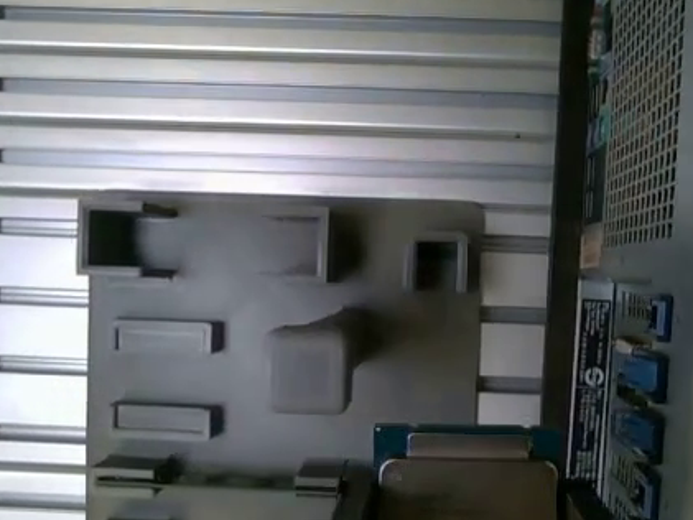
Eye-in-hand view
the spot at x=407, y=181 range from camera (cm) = 36.2
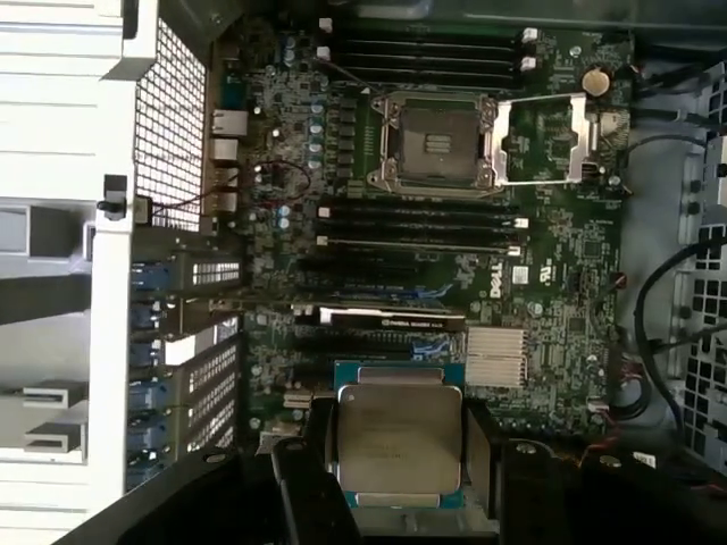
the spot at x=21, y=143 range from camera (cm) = 36.4
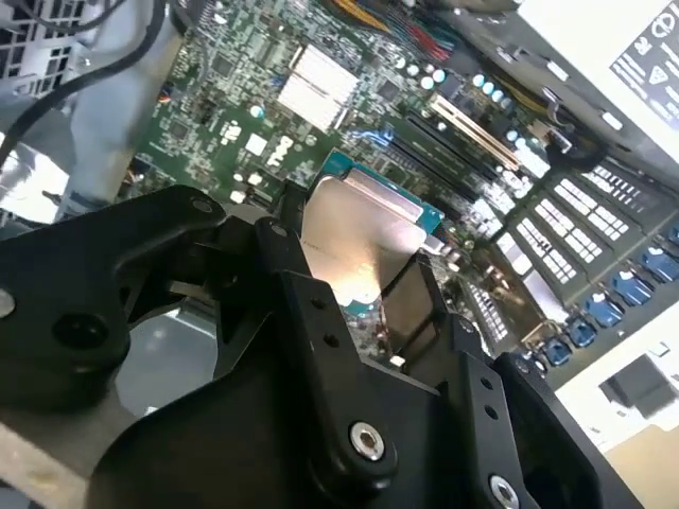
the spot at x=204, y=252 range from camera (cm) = 10.0
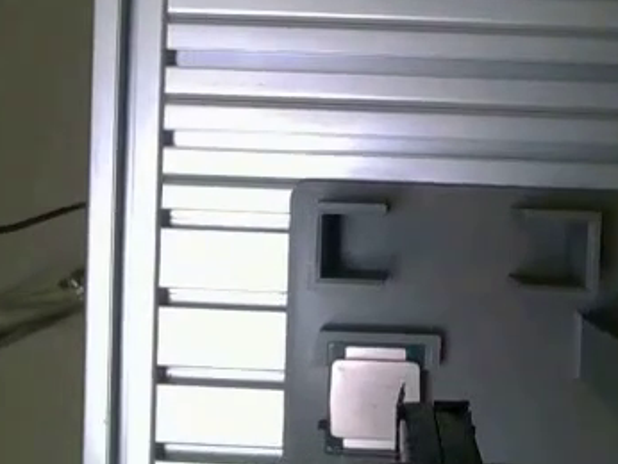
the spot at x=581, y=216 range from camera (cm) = 29.3
